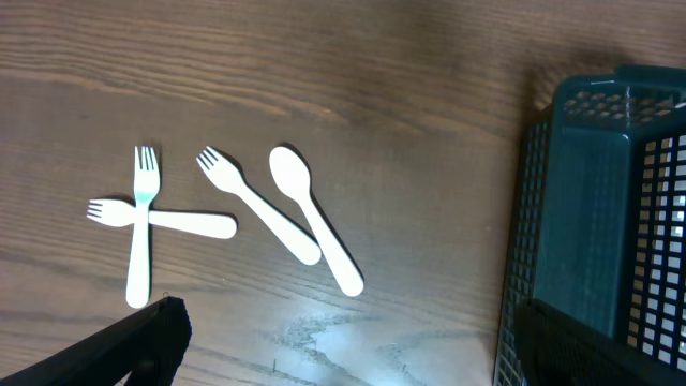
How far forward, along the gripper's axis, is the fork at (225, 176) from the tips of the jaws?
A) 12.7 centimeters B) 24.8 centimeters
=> B)
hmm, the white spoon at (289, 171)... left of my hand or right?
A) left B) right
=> A)
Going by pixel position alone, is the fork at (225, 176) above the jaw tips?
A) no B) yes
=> B)
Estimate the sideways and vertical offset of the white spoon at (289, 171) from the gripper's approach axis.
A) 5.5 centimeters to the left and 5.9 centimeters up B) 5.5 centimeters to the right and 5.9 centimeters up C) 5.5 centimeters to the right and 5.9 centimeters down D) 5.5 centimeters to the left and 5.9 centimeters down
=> D)
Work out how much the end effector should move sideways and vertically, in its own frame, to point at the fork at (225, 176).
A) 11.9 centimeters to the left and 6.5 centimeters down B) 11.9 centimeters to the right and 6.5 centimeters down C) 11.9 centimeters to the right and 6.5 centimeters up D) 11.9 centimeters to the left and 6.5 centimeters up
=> A)
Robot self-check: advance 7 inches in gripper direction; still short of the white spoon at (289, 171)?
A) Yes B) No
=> A)
